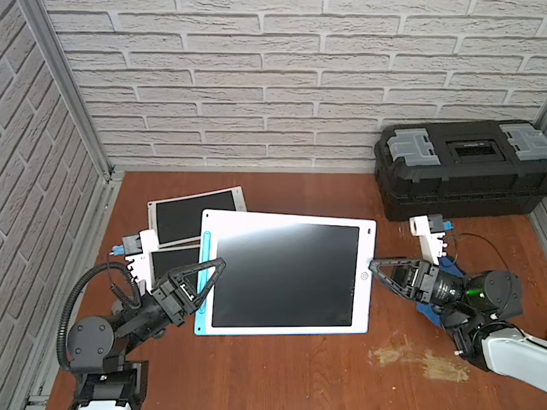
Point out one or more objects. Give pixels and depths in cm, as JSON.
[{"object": "black plastic toolbox", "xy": [478, 169], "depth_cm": 103.0}]
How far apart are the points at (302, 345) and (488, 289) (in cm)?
42.6
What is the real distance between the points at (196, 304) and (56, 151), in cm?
63.7
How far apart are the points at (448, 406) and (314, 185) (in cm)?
62.9
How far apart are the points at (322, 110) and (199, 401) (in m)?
0.74
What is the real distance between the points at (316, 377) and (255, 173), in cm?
61.3
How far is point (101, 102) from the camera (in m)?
1.10
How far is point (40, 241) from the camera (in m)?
0.96
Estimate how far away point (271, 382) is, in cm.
86.0
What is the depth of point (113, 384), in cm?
58.1
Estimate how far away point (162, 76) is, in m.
1.05
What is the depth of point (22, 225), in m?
0.89
